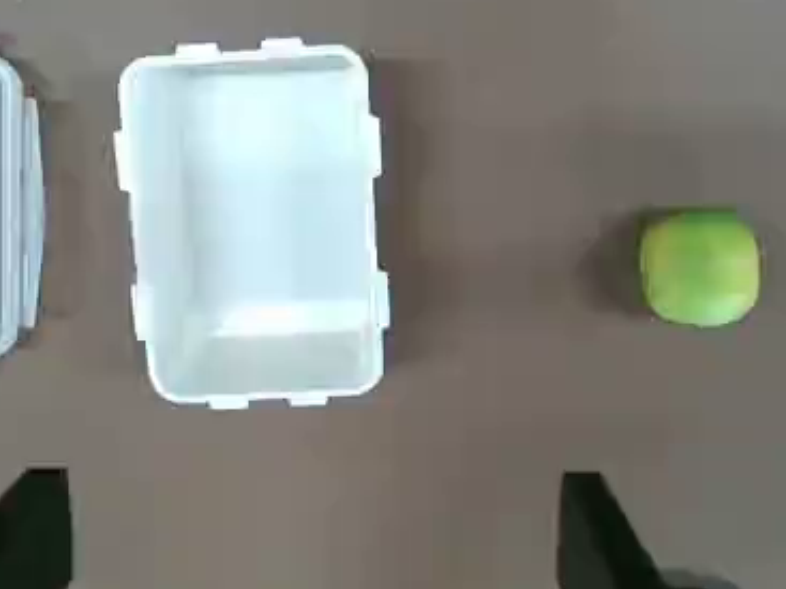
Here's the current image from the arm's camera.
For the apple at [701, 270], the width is 78 mm.
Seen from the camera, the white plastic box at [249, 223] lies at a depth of 616 mm.
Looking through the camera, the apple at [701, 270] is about 549 mm away.
